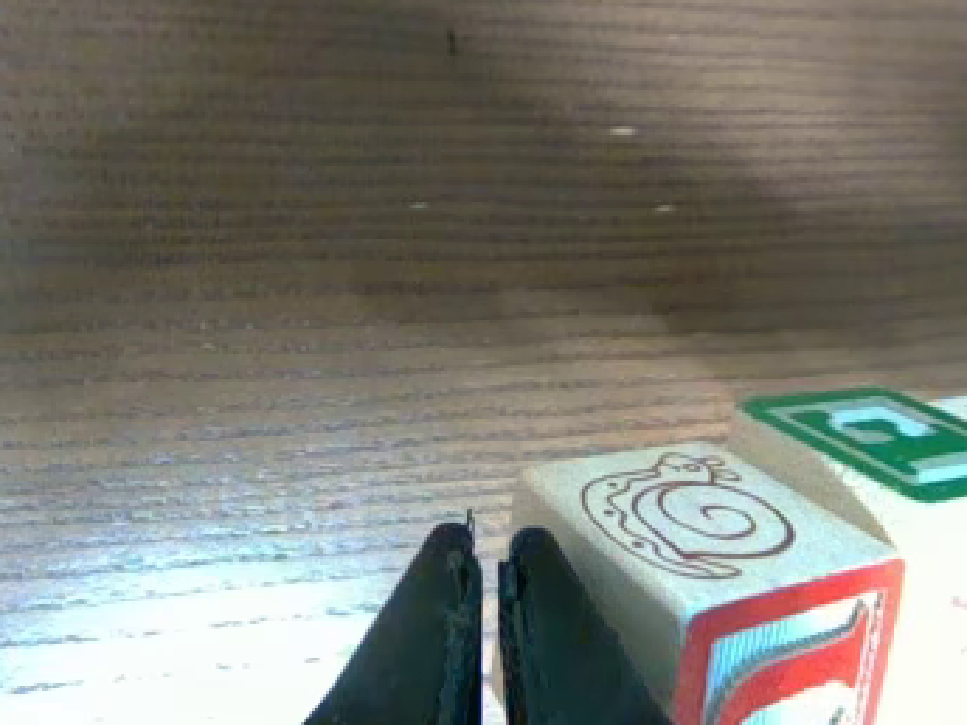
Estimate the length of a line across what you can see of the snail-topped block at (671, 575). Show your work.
Physical size ~ 4.0 cm
Edges: (519, 486), (876, 696)
Size in pixels = sqrt((876 - 519)**2 + (696 - 486)**2) = 414 px
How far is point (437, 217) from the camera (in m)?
0.170
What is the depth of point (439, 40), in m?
0.172
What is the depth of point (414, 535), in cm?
16.6
